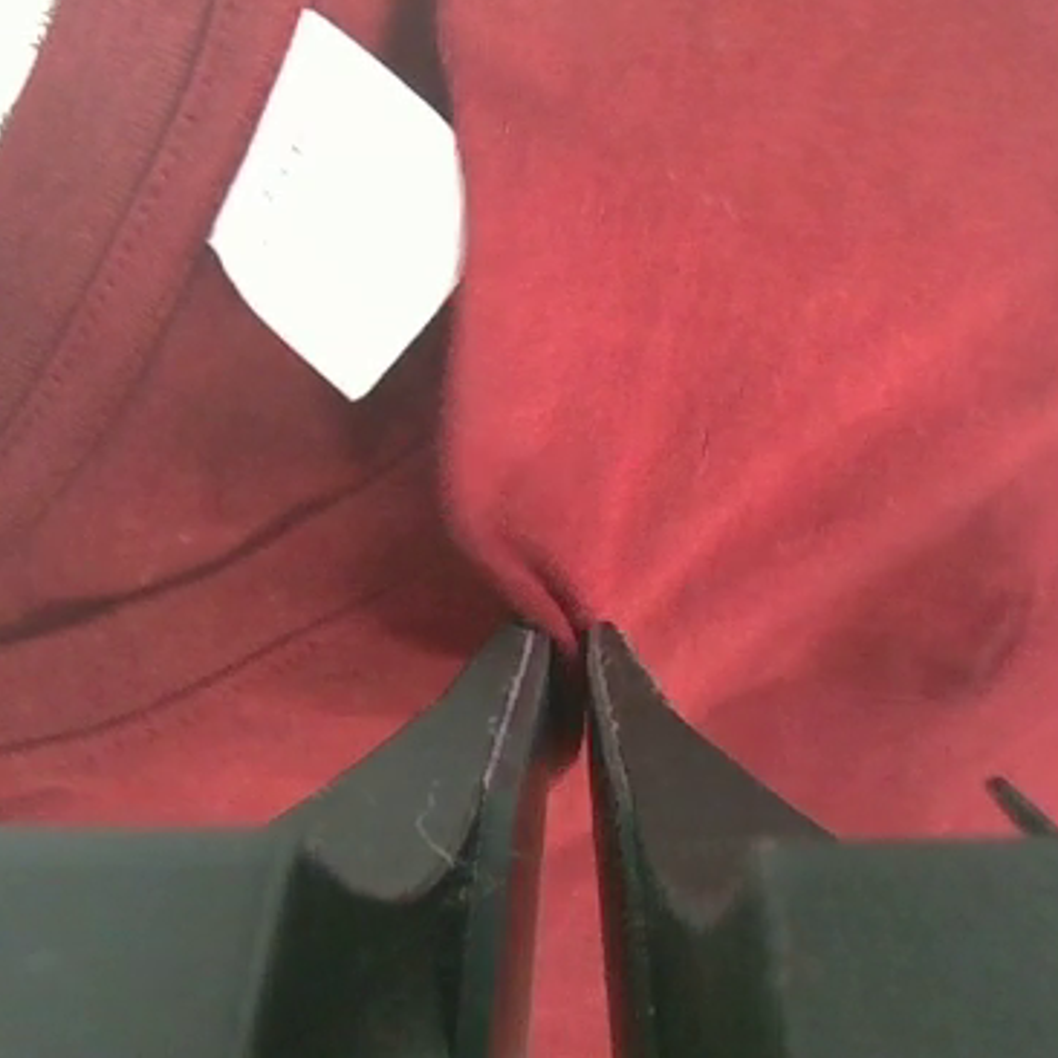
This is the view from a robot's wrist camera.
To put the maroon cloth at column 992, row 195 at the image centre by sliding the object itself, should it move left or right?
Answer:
Left
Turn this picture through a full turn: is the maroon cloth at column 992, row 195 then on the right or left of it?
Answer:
Right
